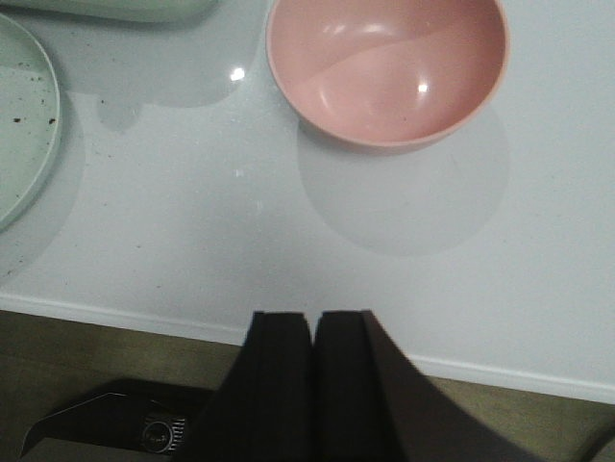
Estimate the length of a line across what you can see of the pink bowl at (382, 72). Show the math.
True span ≈ 12.7 cm
Edge pixels: (273, 73), (503, 73)
Span in pixels = 503 - 273 = 230 px
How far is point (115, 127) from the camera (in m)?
0.32
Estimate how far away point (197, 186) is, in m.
0.31
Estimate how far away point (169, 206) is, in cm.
30.6
